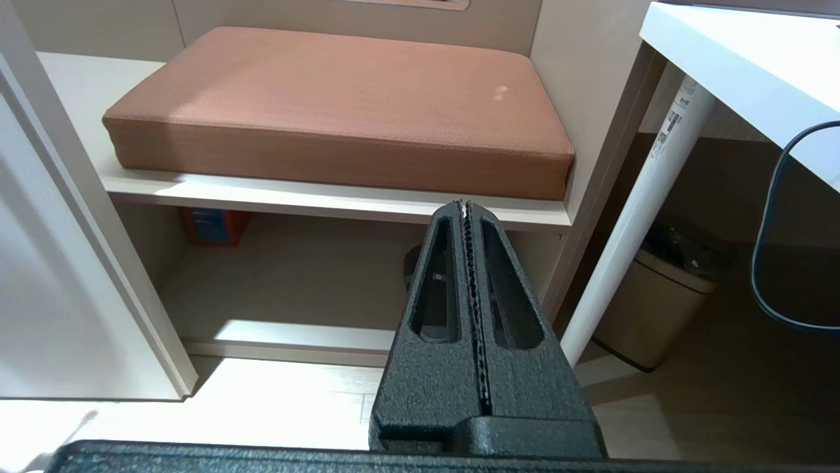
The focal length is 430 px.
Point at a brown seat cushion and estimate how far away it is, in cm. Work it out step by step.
Pixel: (272, 104)
Endpoints: (127, 93), (561, 125)
Apparent span = √((561 − 127)² + (125 − 93)²) = 435 px
Actual span ≈ 65.9 cm
Depth = focal length × actual span / apparent span = 430 × 65.9 / 435 = 65.1 cm
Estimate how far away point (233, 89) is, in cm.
65.8
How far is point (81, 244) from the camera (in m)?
0.544
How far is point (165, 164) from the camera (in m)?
0.632
